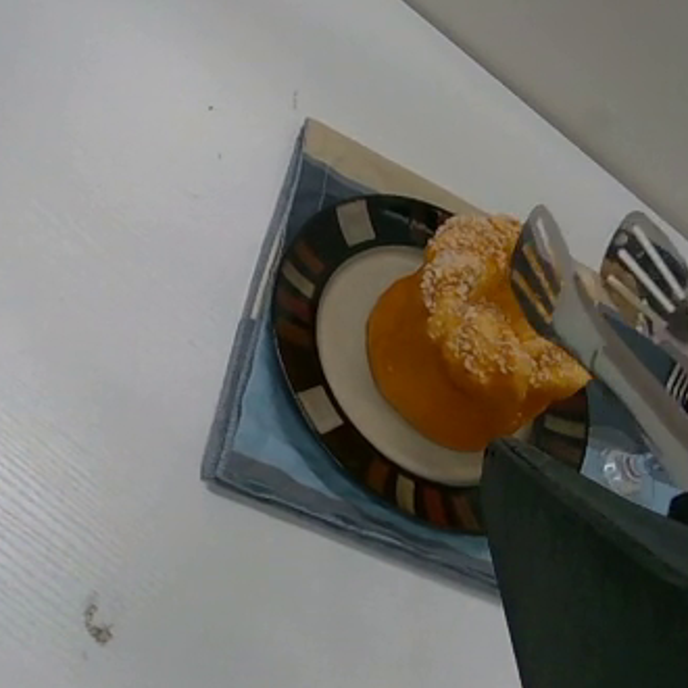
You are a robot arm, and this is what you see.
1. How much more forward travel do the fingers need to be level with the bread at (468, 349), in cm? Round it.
18
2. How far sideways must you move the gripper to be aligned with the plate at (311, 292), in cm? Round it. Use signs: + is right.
3
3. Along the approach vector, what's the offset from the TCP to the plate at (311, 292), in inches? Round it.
10
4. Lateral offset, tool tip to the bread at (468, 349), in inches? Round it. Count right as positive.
4
